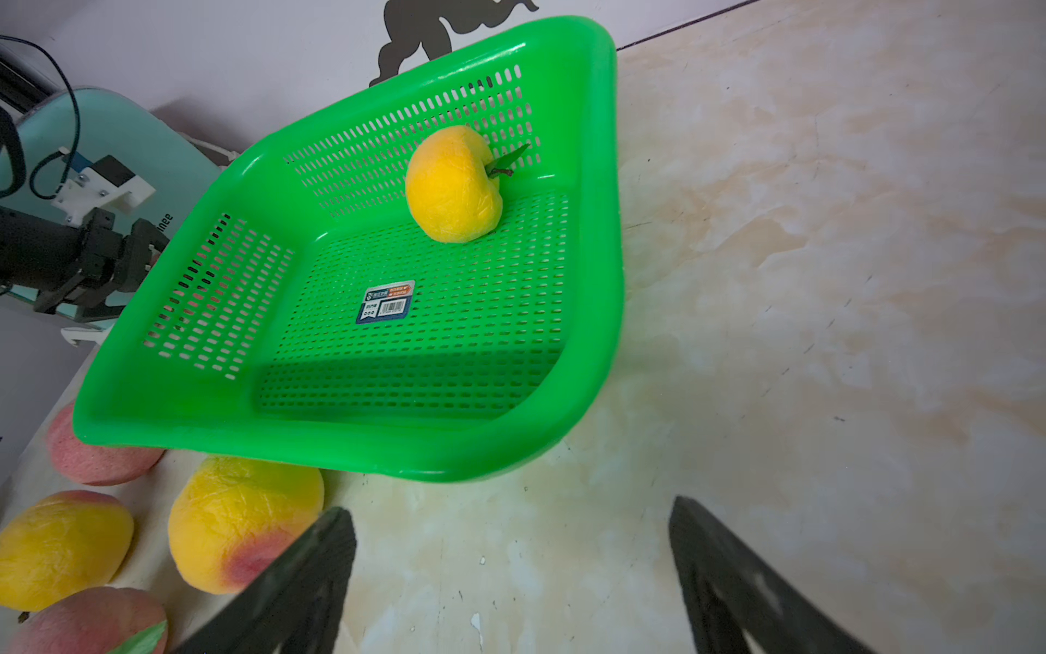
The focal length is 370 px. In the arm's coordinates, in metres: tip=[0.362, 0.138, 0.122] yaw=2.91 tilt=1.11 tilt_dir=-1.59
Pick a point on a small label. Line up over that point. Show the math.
Small label: at (387, 301)
Going straight down, the gripper lands at: (600, 556)
Gap right in the picture ≈ -0.157 m
Gap up in the picture ≈ 0.176 m
Picture right, in the arm's axes = (cos(yaw), sin(yaw)) = (cos(2.91), sin(2.91)) = (-0.973, 0.230)
Picture up, in the arm's axes = (-sin(yaw), cos(yaw)) = (-0.230, -0.973)
Move = gap right × picture right + gap up × picture up = -0.157 × (-0.973, 0.230) + 0.176 × (-0.230, -0.973) = (0.112, -0.207) m
New position = tip + move = (0.362, 0.138) + (0.112, -0.207) = (0.474, -0.069) m
Distance to move = √(0.112² + (-0.207)²) = 0.235 m
Lined up before the move (within 0.02 m)? 0.235 ≥ 0.02, so no
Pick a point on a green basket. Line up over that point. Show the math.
Green basket: at (237, 364)
Going straight down, the gripper lands at: (600, 556)
Gap right in the picture ≈ -0.302 m
Gap up in the picture ≈ 0.139 m
Picture right, in the arm's axes = (cos(yaw), sin(yaw)) = (cos(2.91), sin(2.91)) = (-0.973, 0.230)
Picture up, in the arm's axes = (-sin(yaw), cos(yaw)) = (-0.230, -0.973)
Move = gap right × picture right + gap up × picture up = -0.302 × (-0.973, 0.230) + 0.139 × (-0.230, -0.973) = (0.262, -0.205) m
New position = tip + move = (0.362, 0.138) + (0.262, -0.205) = (0.624, -0.067) m
Distance to move = √(0.262² + (-0.205)²) = 0.333 m
Lined up before the move (within 0.02 m)? 0.333 ≥ 0.02, so no
